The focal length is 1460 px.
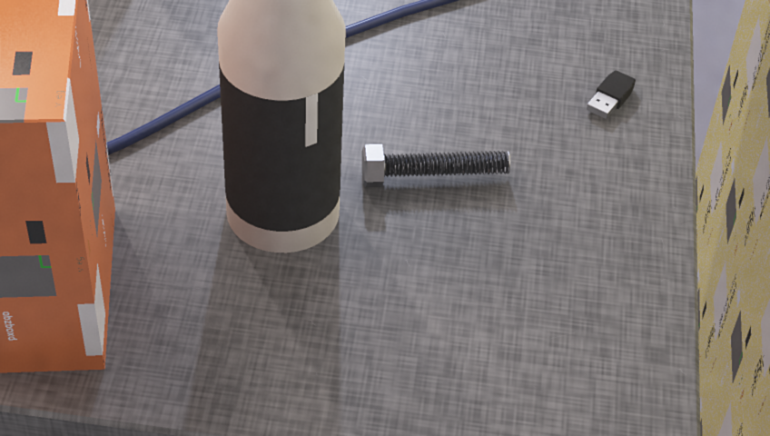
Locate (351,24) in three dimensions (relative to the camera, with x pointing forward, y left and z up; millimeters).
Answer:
(792, 18, 105)

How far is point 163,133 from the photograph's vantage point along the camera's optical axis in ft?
2.415

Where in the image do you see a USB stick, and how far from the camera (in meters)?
[611,94], 0.760 meters

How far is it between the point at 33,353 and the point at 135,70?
0.199 metres

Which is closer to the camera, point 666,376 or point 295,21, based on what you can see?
point 295,21

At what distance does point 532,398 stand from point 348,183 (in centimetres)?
15.0

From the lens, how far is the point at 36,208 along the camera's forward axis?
21.94 inches

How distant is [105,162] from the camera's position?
660 millimetres

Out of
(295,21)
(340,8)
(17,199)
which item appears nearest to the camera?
(17,199)

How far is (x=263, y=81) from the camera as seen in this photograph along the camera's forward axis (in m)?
0.607

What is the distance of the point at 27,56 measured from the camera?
54.7cm

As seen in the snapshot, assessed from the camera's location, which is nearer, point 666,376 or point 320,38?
point 320,38

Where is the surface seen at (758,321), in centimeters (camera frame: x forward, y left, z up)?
(131.6, -33.7, -9.3)

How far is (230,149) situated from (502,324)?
0.480ft

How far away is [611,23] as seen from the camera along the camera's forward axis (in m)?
0.811

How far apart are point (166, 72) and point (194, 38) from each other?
0.099 ft

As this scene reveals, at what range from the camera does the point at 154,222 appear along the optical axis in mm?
695

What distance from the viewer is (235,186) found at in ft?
2.186
